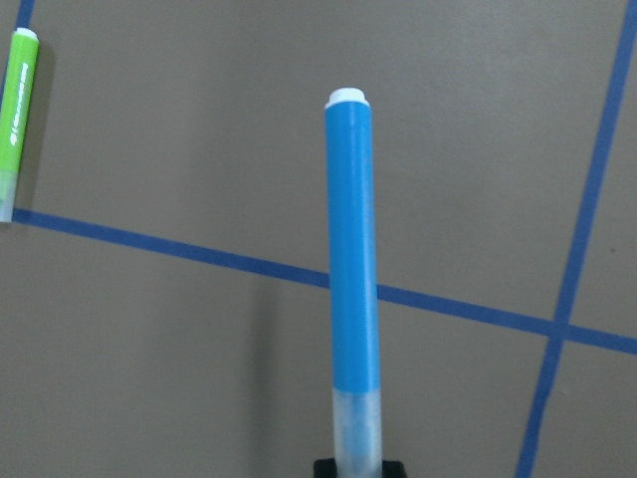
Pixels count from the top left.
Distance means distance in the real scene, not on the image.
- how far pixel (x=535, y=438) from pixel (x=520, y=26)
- 10.4 in.
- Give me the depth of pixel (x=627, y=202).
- 11.4 in.
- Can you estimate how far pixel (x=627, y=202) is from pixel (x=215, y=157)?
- 10.5 in.
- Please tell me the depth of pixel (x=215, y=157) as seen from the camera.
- 12.1 in.
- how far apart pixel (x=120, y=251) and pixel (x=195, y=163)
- 3.1 in.
